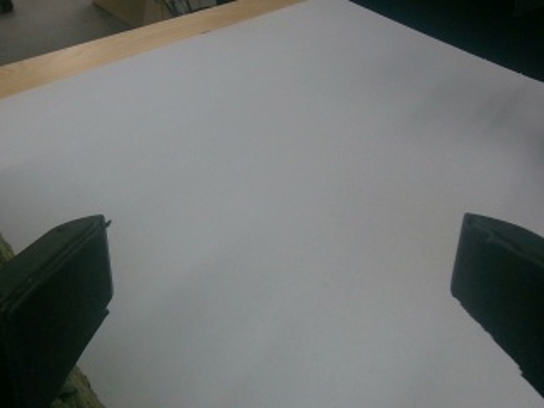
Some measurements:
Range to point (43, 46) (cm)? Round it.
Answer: 159
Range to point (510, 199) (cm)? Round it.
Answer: 34
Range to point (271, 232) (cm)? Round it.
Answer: 28
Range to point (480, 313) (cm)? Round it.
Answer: 9
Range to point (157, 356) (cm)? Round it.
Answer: 21
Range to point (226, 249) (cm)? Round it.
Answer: 26
